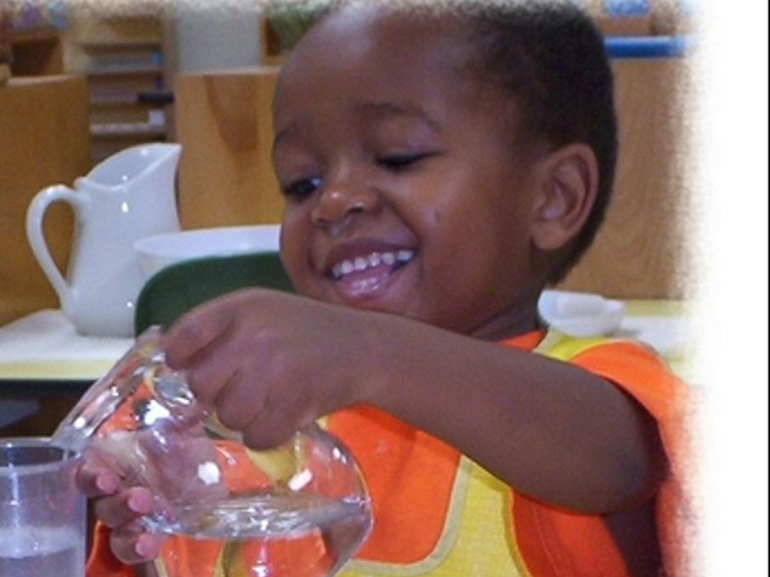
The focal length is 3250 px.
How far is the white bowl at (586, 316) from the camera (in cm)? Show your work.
Endpoints: (538, 310), (623, 319)
Actual size ≈ 6.4 cm
Apparent size = √((623 − 538)² + (319 − 310)²) = 85 px
Distance = focal length × actual size ÷ apparent size = 3250 × 6.4 ÷ 85 = 244.7 cm
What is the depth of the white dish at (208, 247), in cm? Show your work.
Endpoints: (138, 260), (280, 229)
Actual size ≈ 11.2 cm
Apparent size = √((280 − 138)² + (260 − 229)²) = 145 px
Distance = focal length × actual size ÷ apparent size = 3250 × 11.2 ÷ 145 = 251.0 cm
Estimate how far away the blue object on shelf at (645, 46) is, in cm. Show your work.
Endpoints: (605, 48), (685, 47)
Actual size ≈ 6.9 cm
Apparent size = √((685 − 605)² + (48 − 47)²) = 80 px
Distance = focal length × actual size ÷ apparent size = 3250 × 6.9 ÷ 80 = 280.3 cm
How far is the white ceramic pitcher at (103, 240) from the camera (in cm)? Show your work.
Endpoints: (126, 148), (125, 338)
Actual size ≈ 15.9 cm
Apparent size = √((126 − 125)² + (338 − 148)²) = 190 px
Distance = focal length × actual size ÷ apparent size = 3250 × 15.9 ÷ 190 = 272.0 cm
